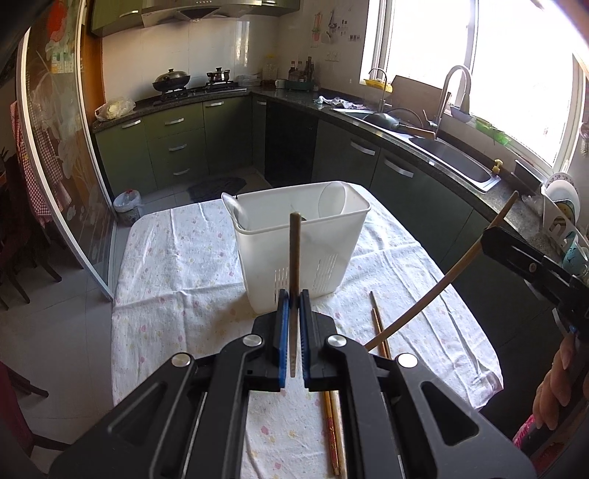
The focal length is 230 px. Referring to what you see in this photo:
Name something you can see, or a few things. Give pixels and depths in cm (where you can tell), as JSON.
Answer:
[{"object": "metal spoon", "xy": [235, 207], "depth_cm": 20.0}, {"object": "glass sliding door", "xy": [55, 165]}, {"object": "white plastic utensil holder", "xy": [324, 247], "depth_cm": 24.4}, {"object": "sink", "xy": [453, 158], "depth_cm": 81.6}, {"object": "brown chopstick", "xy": [294, 258]}, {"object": "floral tablecloth", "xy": [176, 277], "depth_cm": 33.5}]

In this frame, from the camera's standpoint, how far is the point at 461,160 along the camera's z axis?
784mm

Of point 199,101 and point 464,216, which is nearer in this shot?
point 464,216

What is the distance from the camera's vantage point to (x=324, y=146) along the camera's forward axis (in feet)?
3.377

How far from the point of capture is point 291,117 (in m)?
1.179

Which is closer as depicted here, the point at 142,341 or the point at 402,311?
the point at 142,341

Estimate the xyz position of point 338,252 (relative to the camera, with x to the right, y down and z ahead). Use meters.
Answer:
(0.053, 0.013, 0.263)

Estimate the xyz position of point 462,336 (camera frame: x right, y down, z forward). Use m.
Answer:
(0.284, 0.160, 0.276)

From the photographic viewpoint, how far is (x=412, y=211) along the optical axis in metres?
0.717

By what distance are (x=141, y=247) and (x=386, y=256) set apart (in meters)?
0.471

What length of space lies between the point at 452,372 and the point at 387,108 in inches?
51.65

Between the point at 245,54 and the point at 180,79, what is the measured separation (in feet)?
2.639

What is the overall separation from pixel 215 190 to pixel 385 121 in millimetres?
1423

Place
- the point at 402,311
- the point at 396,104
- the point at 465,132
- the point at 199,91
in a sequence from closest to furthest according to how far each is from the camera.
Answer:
the point at 402,311, the point at 465,132, the point at 396,104, the point at 199,91

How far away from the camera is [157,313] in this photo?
0.284 meters

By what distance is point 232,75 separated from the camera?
1737mm

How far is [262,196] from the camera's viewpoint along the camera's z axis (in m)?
0.241

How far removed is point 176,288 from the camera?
31.9cm
